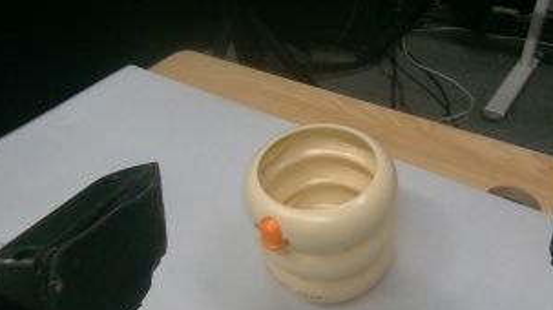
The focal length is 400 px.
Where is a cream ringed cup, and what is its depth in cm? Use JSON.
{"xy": [322, 212], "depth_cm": 23.0}
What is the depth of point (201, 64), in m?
0.614
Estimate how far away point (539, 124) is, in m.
1.345
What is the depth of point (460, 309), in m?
0.278
